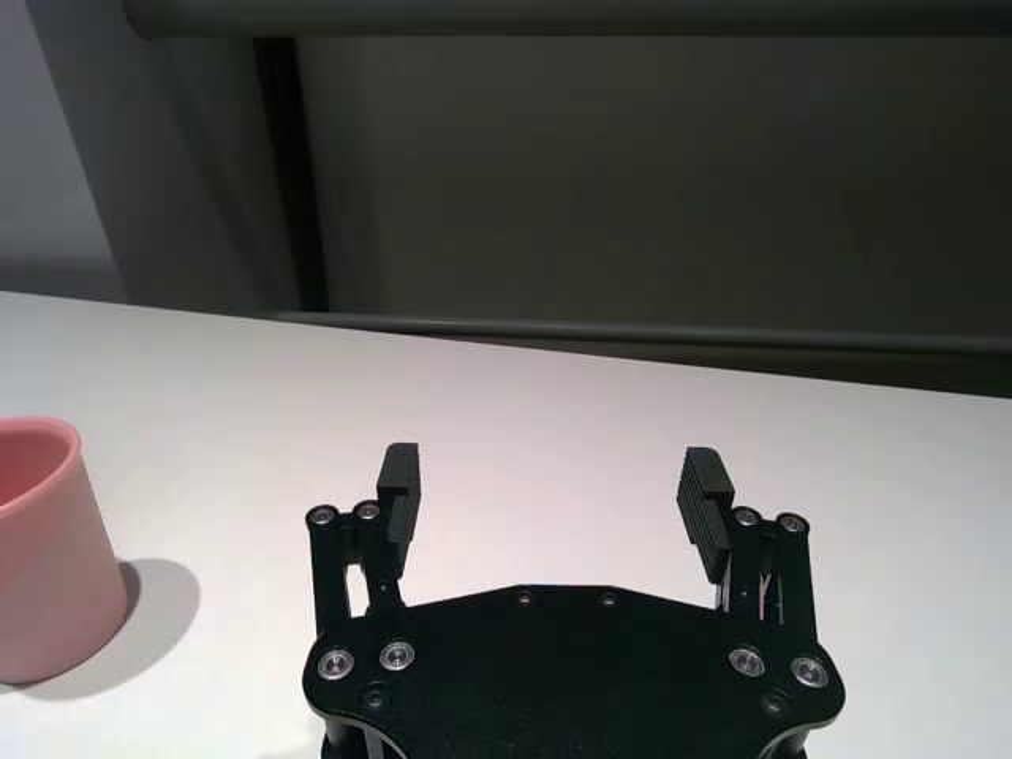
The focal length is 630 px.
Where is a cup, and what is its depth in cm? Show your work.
Pixel: (60, 581)
Opposite edges: (63, 422), (63, 671)
Apparent span = 671 - 422 = 249 px
True span ≈ 9.5 cm
Distance = focal length · true span / apparent span = 630 · 9.5 / 249 = 24.0 cm
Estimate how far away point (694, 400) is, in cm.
40.7
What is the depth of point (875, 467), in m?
0.347
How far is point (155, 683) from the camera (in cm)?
23.5
